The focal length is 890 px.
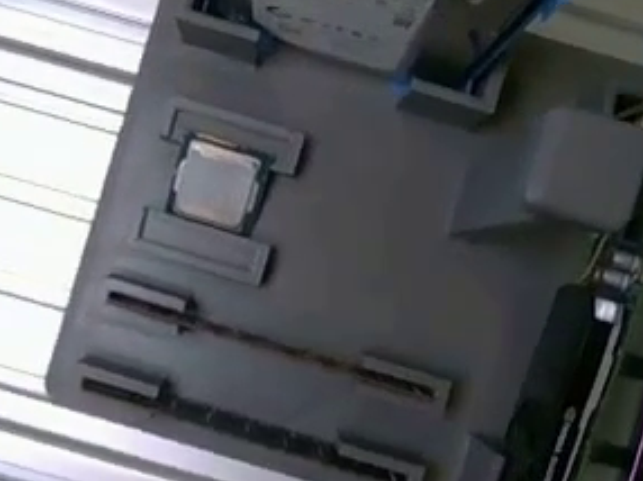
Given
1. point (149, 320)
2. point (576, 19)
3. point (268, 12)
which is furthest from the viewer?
point (576, 19)

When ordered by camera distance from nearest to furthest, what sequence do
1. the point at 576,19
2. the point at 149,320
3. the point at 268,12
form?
the point at 268,12 < the point at 149,320 < the point at 576,19

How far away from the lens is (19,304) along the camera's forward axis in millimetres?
369

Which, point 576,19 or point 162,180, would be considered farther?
point 576,19

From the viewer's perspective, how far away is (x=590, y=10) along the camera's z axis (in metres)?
0.391

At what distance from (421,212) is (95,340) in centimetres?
14.6

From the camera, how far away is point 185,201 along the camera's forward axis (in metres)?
0.363

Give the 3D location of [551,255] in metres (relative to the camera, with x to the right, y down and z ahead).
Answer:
(0.095, 0.006, 0.379)

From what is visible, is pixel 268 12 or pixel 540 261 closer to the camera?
pixel 268 12

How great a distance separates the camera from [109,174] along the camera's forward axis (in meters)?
0.367

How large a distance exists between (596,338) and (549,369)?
2.7cm

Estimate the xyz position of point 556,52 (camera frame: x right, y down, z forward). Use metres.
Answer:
(0.097, -0.078, 0.383)

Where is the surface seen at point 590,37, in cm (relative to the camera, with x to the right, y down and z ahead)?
(11.3, -8.6, 39.1)

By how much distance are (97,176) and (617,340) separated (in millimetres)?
214

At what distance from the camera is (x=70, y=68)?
0.373m

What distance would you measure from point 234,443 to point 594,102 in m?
0.203

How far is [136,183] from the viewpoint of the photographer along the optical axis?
0.367m

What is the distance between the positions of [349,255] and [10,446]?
0.166m

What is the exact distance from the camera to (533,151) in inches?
9.73

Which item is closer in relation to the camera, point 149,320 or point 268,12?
point 268,12

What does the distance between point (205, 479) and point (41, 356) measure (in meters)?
0.087

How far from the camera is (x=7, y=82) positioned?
37.2cm

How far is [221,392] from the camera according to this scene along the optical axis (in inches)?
14.43
